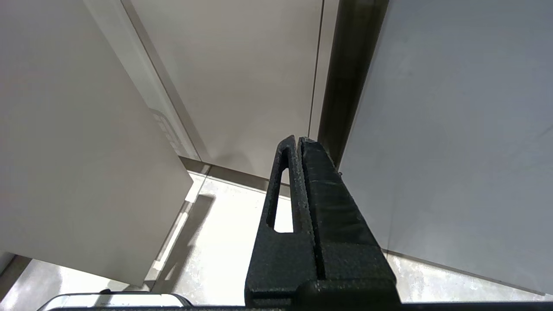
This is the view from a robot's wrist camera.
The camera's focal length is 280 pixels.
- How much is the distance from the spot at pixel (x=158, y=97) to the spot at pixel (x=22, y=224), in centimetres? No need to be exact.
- 34 cm
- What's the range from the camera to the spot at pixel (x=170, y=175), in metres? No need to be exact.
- 0.67 m
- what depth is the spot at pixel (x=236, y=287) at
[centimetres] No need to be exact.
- 73 cm
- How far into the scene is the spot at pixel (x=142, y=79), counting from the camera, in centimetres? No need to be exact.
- 56 cm
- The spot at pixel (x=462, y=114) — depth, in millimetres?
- 293 mm
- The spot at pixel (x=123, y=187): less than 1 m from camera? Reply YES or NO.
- YES
